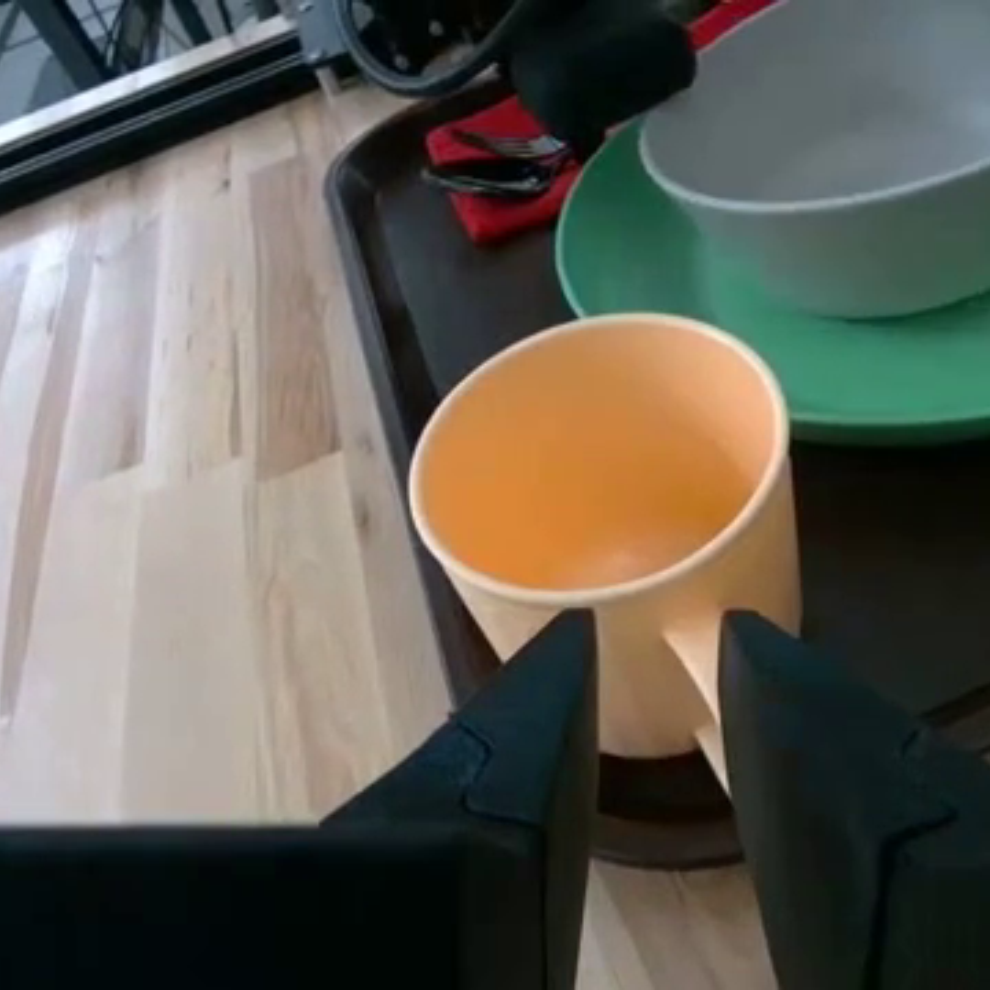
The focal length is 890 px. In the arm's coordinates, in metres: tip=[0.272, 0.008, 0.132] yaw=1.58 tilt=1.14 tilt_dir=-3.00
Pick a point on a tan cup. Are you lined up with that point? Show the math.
Tan cup: pixel (603, 444)
Going straight down, the gripper lands at: (811, 986)
Offset right in the image ≈ -0.028 m
Offset up in the image ≈ 0.122 m
Image right, in the arm's axes = (cos(yaw), sin(yaw)) = (cos(1.58), sin(1.58)) = (-0.009, 1.000)
Image up, in the arm's axes = (-sin(yaw), cos(yaw)) = (-1.000, -0.009)
Move = offset right × image right + offset up × image up = -0.028 × (-0.009, 1.000) + 0.122 × (-1.000, -0.009) = (-0.122, -0.029) m
Goal = tip + move = (0.272, 0.008) + (-0.122, -0.029) = (0.150, -0.021) m
Distance to move = √((-0.122)² + (-0.029)²) = 0.125 m
Lined up (within 0.02 m)? 0.125 ≥ 0.02, so no
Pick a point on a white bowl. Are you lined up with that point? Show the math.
White bowl: pixel (878, 152)
Going straight down, the gripper lands at: (811, 986)
Offset right in the image ≈ 0.086 m
Offset up in the image ≈ 0.307 m
Image right, in the arm's axes = (cos(yaw), sin(yaw)) = (cos(1.58), sin(1.58)) = (-0.009, 1.000)
Image up, in the arm's axes = (-sin(yaw), cos(yaw)) = (-1.000, -0.009)
Move = offset right × image right + offset up × image up = 0.086 × (-0.009, 1.000) + 0.307 × (-1.000, -0.009) = (-0.308, 0.083) m
Goal = tip + move = (0.272, 0.008) + (-0.308, 0.083) = (-0.036, 0.091) m
Distance to move = √((-0.308)² + 0.083²) = 0.319 m
Lined up (within 0.02 m)? 0.319 ≥ 0.02, so no
